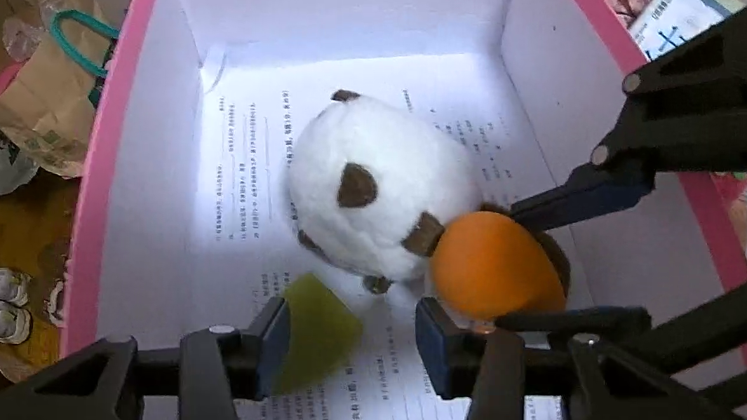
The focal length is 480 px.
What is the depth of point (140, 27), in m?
0.182
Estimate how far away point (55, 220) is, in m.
0.988
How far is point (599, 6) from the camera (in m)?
0.177
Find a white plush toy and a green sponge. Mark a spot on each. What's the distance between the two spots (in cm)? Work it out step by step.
White plush toy: pixel (379, 182), depth ~ 17.8 cm
Green sponge: pixel (326, 331), depth ~ 20.4 cm
Gap in the image plane ~ 6.8 cm
Depth gap = 20.4 - 17.8 = 2.6 cm
Distance = sqrt(gap in the image plane**2 + depth gap**2) = sqrt(6.8**2 + 2.6**2) = 7.3 cm
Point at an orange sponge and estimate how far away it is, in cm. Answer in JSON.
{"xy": [492, 268], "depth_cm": 15.6}
